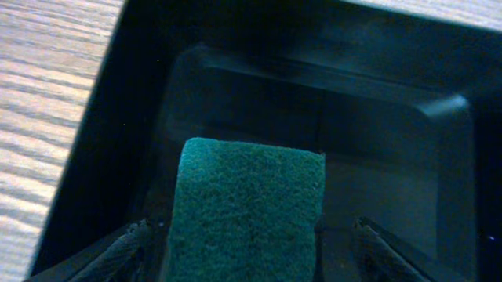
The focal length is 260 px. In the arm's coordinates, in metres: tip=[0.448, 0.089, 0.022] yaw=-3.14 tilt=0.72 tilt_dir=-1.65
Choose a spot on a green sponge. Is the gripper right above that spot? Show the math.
Green sponge: pixel (249, 185)
Spot straight below the gripper: (250, 231)
Offset right in the image ≈ -0.001 m
Offset up in the image ≈ 0.016 m
Image right, in the arm's axes = (cos(yaw), sin(yaw)) = (cos(-3.14), sin(-3.14)) = (-1.000, -0.002)
Image up, in the arm's axes = (-sin(yaw), cos(yaw)) = (0.002, -1.000)
Move = offset right * image right + offset up * image up = -0.001 * (-1.000, -0.002) + 0.016 * (0.002, -1.000) = (0.001, -0.016) m
Target = tip + move = (0.448, 0.089) + (0.001, -0.016) = (0.449, 0.073) m
Distance to move = sqrt(0.001^2 + (-0.016)^2) = 0.016 m
Lined up (within 0.02 m)? 0.016 < 0.02, so yes
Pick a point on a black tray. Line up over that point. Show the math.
Black tray: pixel (373, 93)
Spot straight below the gripper: (250, 231)
Offset right in the image ≈ 0.070 m
Offset up in the image ≈ 0.071 m
Image right, in the arm's axes = (cos(yaw), sin(yaw)) = (cos(-3.14), sin(-3.14)) = (-1.000, -0.002)
Image up, in the arm's axes = (-sin(yaw), cos(yaw)) = (0.002, -1.000)
Move = offset right * image right + offset up * image up = 0.070 * (-1.000, -0.002) + 0.071 * (0.002, -1.000) = (-0.070, -0.071) m
Target = tip + move = (0.448, 0.089) + (-0.070, -0.071) = (0.378, 0.018) m
Distance to move = sqrt((-0.070)^2 + (-0.071)^2) = 0.100 m
Lined up before moving (within 0.02 m)? 0.100 >= 0.02, so no
